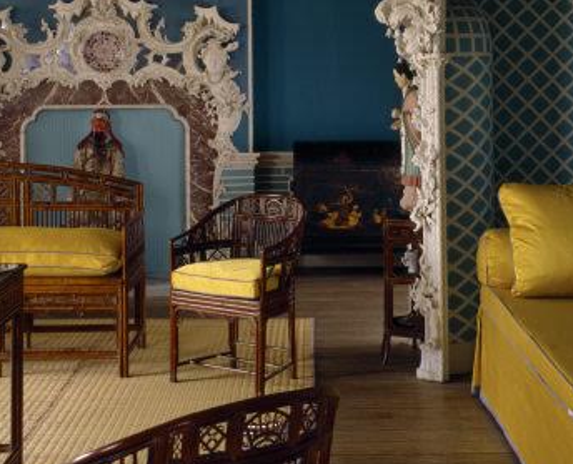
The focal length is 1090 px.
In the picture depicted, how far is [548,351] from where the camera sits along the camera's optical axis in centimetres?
415

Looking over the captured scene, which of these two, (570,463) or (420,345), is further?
(420,345)

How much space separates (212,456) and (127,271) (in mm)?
3997

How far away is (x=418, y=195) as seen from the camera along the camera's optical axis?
6201mm

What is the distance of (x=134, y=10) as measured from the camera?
28.9 feet

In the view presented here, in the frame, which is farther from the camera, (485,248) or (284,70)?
(284,70)

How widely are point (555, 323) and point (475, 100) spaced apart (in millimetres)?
1744

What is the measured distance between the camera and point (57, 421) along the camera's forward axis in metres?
5.24

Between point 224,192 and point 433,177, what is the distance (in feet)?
10.8

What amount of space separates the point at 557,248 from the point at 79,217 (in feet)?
14.3

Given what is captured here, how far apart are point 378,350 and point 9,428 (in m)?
2.39

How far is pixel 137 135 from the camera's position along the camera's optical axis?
29.3 feet

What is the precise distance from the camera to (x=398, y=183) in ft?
28.7

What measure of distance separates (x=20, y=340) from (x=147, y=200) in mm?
4768

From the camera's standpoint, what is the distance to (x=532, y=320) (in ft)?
15.3

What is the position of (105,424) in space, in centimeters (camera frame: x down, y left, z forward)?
(90, 85, 520)

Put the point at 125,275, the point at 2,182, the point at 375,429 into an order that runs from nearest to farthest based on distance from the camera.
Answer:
the point at 375,429
the point at 125,275
the point at 2,182

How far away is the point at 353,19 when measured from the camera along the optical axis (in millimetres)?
9091

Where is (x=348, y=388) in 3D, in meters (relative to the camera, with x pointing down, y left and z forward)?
(0.81, -0.32, 5.84)

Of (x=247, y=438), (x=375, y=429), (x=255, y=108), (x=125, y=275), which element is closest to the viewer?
(x=247, y=438)

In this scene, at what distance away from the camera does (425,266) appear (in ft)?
20.1

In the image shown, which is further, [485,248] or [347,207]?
[347,207]

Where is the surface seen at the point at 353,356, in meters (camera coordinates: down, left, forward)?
(0.72, -0.39, 6.49)
